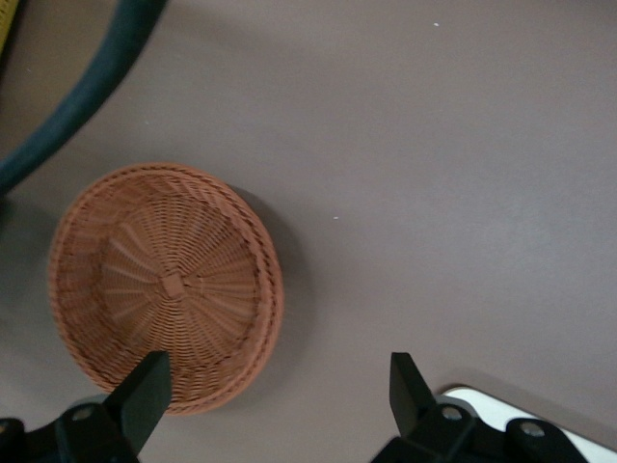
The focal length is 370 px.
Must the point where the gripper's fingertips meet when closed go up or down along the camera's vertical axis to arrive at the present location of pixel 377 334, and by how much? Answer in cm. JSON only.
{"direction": "down", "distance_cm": 6.3}

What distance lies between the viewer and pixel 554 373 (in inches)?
16.13

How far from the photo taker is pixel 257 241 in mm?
396

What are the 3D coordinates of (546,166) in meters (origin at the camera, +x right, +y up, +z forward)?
(0.250, 0.075, 0.395)

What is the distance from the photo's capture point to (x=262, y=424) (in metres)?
0.47

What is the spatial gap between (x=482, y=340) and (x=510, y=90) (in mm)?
274

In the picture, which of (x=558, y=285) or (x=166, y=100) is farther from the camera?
(x=166, y=100)

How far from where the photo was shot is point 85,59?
47.4cm

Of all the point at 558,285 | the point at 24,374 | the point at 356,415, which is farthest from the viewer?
the point at 24,374

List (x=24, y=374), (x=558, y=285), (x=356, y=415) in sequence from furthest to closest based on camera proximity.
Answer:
(x=24, y=374), (x=356, y=415), (x=558, y=285)

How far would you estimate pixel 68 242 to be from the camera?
0.45 metres

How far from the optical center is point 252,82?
44.1 cm

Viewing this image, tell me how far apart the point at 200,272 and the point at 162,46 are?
28.1 cm

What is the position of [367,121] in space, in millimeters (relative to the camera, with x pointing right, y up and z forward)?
(64, 131, 422)

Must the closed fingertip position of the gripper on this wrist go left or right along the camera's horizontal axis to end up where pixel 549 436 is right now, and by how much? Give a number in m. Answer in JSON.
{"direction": "right", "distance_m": 0.071}

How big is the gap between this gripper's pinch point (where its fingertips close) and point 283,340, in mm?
306

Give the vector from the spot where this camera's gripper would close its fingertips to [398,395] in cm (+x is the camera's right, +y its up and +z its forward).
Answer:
(4.3, -0.4, -3.1)

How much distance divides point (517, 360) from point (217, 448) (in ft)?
1.27

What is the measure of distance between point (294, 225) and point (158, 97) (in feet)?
0.77

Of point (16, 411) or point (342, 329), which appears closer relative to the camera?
point (342, 329)

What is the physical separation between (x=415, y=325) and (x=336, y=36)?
1.121ft

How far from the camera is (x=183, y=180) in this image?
413 mm

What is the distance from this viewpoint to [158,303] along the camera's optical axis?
1.533 feet

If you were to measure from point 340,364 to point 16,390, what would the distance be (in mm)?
472

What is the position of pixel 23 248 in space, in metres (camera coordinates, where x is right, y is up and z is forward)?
(-0.398, -0.016, 0.514)

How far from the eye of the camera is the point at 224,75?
0.45 m
